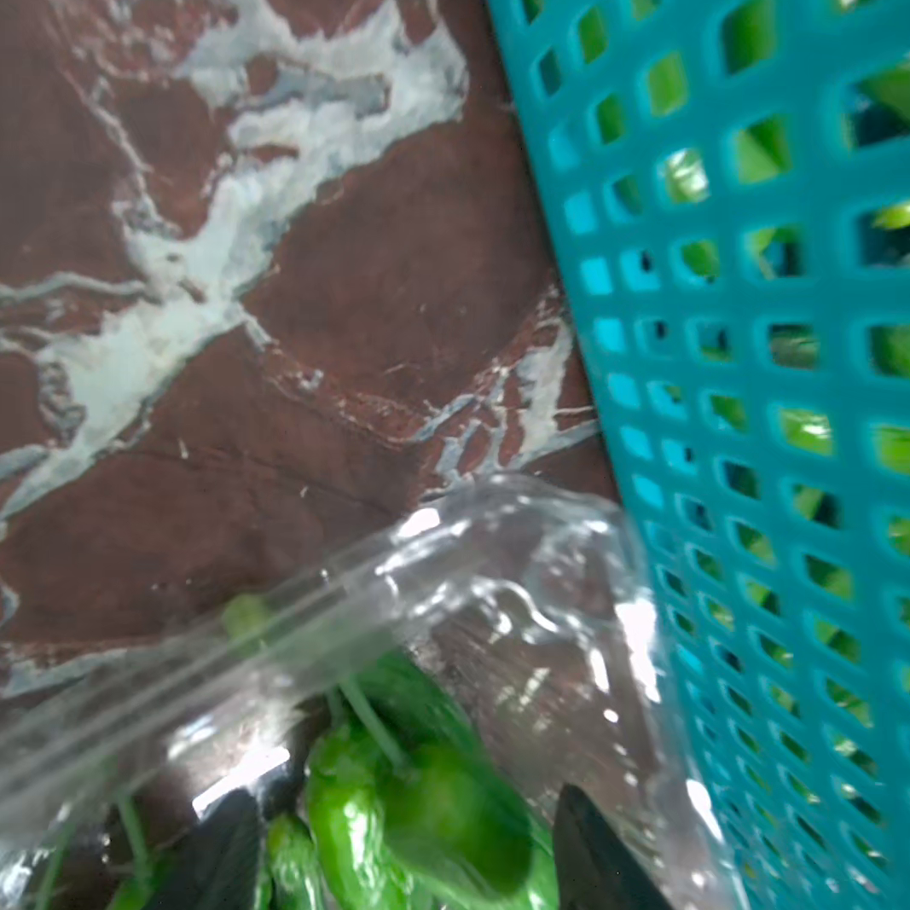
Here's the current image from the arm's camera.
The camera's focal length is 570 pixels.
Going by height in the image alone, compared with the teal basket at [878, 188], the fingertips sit lower.
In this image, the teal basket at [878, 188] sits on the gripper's right.
